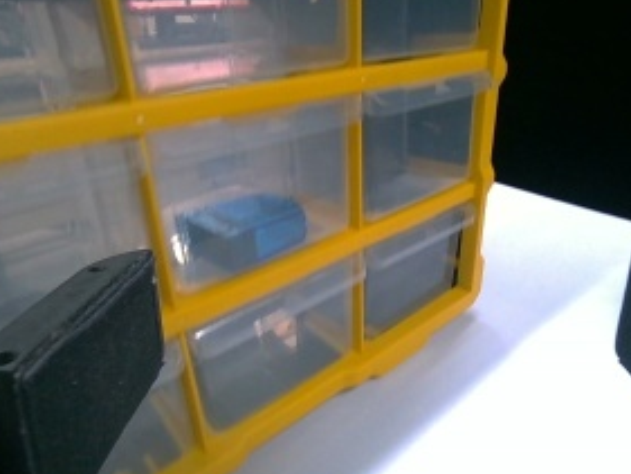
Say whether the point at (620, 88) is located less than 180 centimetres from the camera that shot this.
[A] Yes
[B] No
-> [A]
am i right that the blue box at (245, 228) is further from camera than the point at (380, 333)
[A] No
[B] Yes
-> [A]
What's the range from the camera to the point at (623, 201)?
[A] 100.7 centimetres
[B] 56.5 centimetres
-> [A]
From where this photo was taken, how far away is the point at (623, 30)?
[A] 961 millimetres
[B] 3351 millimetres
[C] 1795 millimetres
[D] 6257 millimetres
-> [A]
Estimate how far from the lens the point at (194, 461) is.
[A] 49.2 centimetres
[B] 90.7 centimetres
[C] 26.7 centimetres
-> [C]
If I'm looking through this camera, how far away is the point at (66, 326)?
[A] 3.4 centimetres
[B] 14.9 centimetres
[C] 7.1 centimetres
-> [C]
